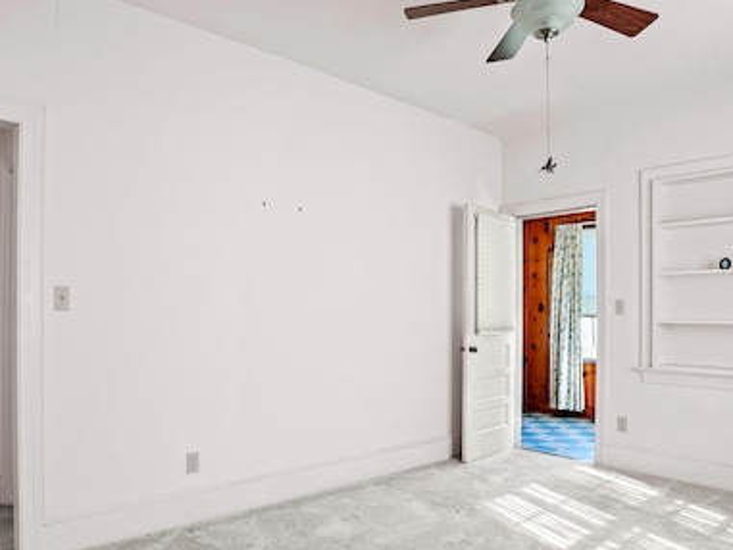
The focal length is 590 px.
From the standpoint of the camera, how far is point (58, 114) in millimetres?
2834

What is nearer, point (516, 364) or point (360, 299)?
point (360, 299)

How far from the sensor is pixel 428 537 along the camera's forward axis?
2.97 metres

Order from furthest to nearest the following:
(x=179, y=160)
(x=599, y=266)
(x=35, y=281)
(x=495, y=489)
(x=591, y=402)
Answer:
(x=591, y=402) → (x=599, y=266) → (x=495, y=489) → (x=179, y=160) → (x=35, y=281)

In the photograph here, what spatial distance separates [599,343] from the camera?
456cm

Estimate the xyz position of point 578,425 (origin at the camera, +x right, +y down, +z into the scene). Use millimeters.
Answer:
(2197, 1579, 6060)

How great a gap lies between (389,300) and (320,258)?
2.33 ft

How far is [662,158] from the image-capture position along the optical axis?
170 inches

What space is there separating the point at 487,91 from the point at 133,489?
11.2 ft

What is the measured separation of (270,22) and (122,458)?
2.44 metres

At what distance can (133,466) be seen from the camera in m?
2.95

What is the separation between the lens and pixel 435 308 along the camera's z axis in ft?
15.3

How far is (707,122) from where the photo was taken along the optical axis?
4122mm

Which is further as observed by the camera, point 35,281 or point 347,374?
point 347,374

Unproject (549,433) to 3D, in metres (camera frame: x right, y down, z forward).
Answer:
(1.78, 1.55, 5.67)

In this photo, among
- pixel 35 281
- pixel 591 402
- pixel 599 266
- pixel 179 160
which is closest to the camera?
pixel 35 281

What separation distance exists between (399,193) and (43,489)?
9.76 ft

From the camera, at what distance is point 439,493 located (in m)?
3.72

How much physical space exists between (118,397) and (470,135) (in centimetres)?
350

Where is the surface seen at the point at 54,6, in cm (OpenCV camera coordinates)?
(-148, -126, 285)

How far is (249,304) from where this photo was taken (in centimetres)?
348

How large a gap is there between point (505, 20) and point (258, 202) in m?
1.68

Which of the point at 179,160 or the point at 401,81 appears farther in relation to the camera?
the point at 401,81
